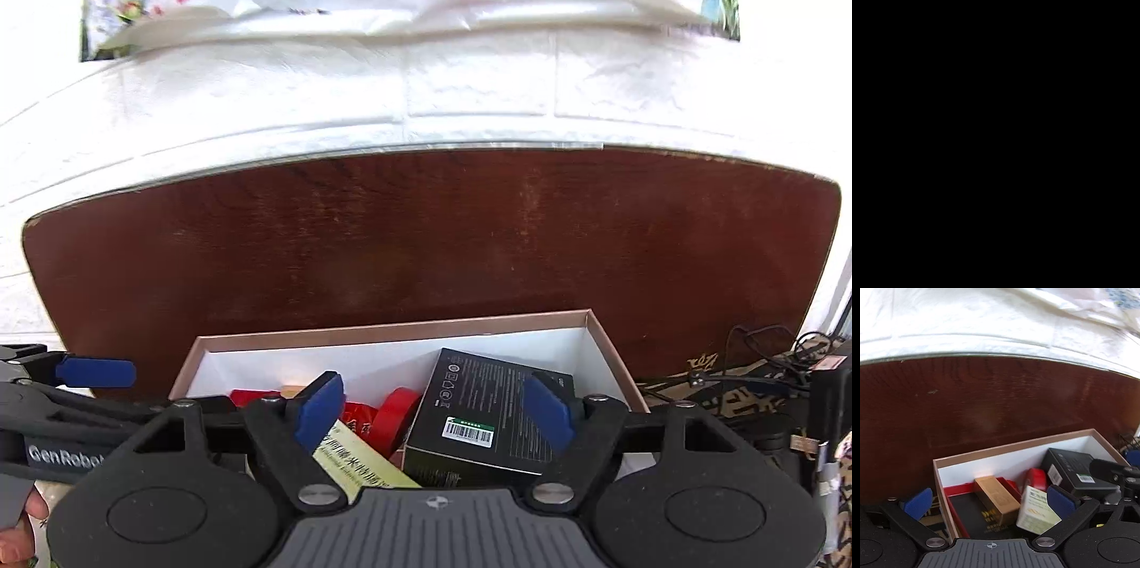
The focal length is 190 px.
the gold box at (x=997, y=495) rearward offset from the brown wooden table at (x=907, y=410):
65mm
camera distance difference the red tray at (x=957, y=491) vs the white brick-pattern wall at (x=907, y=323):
114mm
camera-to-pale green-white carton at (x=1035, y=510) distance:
189mm
